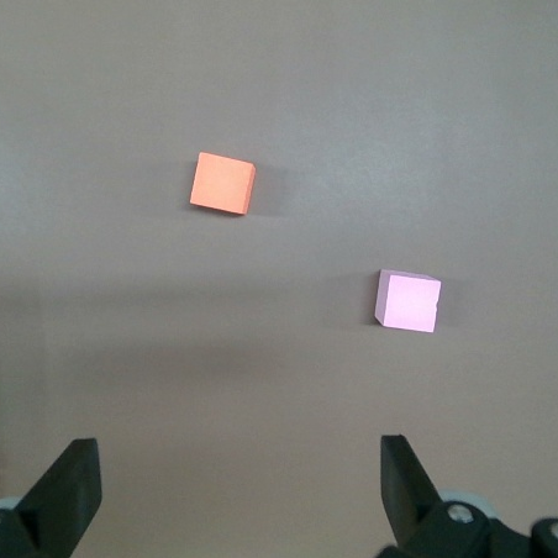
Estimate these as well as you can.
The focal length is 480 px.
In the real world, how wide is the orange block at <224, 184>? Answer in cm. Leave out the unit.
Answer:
6.9
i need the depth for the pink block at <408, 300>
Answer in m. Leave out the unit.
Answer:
0.556
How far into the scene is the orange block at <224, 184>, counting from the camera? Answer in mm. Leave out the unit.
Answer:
546
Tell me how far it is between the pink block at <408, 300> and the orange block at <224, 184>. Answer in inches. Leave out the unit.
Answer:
9.9
